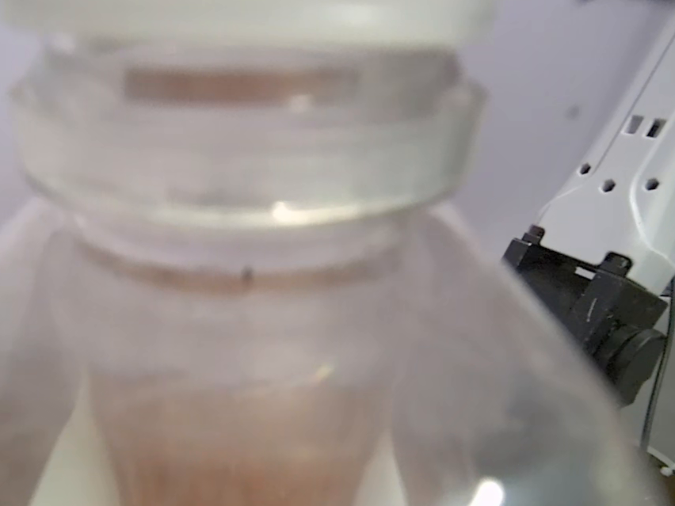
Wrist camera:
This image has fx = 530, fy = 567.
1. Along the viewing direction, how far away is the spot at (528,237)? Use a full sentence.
The camera sees the spot at (528,237) at a depth of 36.6 centimeters.
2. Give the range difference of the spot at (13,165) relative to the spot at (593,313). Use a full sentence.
Compared with the spot at (593,313), the spot at (13,165) is farther from the lens by 23.9 centimeters.
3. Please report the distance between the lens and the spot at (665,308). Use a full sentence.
From where the picture was taken, the spot at (665,308) is about 34.4 centimeters away.
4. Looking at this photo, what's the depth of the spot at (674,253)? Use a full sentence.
The photo places the spot at (674,253) at a depth of 33.9 centimeters.
